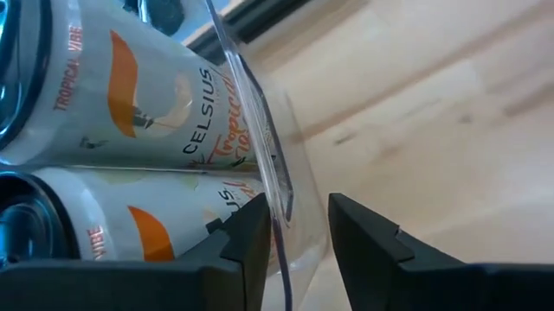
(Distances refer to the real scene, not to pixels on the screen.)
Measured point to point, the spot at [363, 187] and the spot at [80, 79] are 0.16 m apart.
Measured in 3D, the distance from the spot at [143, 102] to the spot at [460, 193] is 0.17 m.
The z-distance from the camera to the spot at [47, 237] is 0.08 m.
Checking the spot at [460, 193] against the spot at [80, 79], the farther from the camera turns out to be the spot at [460, 193].
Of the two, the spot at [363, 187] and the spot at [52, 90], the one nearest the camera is the spot at [52, 90].
